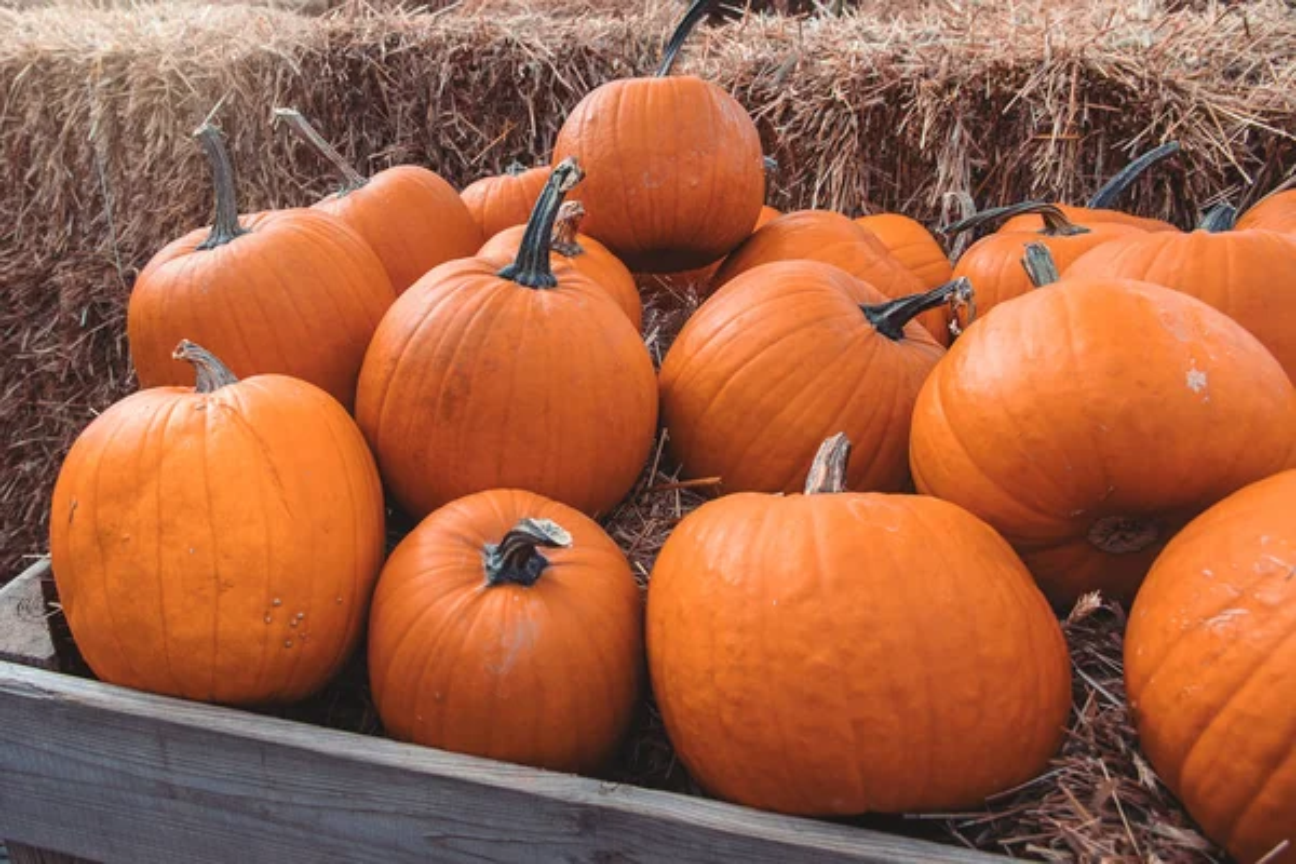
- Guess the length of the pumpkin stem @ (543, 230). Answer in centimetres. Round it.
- 12 centimetres
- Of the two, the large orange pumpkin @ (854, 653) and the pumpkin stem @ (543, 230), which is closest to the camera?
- the large orange pumpkin
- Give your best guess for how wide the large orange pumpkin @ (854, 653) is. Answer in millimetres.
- 297 millimetres
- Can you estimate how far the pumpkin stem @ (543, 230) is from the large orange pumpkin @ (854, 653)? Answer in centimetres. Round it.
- 49 centimetres
